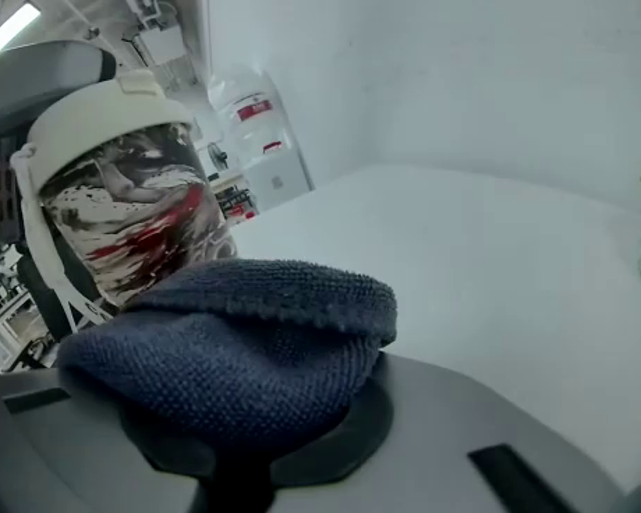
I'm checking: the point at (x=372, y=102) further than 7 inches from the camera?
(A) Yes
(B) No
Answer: (A)
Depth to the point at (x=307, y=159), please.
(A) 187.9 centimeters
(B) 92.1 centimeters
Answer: (B)
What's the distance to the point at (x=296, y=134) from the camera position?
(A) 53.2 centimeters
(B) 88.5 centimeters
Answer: (B)
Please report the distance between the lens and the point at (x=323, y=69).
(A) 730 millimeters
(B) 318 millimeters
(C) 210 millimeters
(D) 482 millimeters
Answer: (D)
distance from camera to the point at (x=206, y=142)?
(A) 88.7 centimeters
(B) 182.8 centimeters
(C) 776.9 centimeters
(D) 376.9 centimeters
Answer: (D)
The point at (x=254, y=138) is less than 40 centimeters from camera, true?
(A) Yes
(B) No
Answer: (B)
